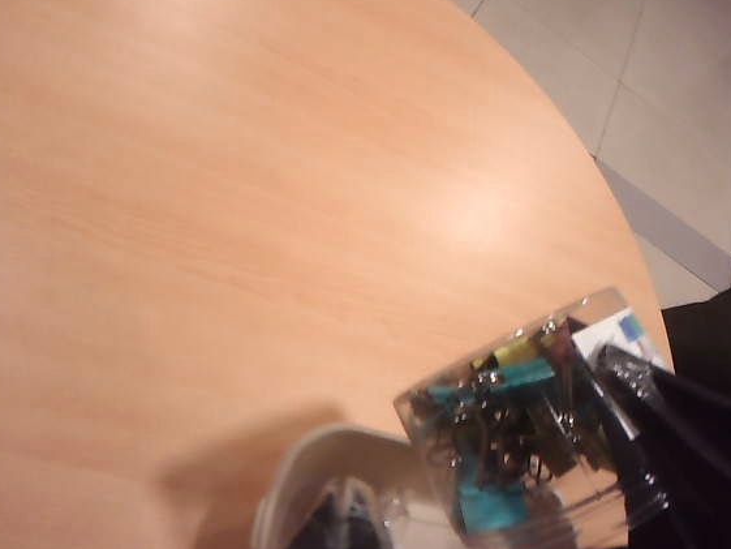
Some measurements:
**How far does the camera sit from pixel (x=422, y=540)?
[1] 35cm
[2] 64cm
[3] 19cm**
1

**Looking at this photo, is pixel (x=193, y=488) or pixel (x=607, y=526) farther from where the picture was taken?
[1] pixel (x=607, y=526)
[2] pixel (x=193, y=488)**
2

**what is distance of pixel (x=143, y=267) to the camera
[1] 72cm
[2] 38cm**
2

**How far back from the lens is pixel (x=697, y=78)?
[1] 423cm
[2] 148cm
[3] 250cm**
3

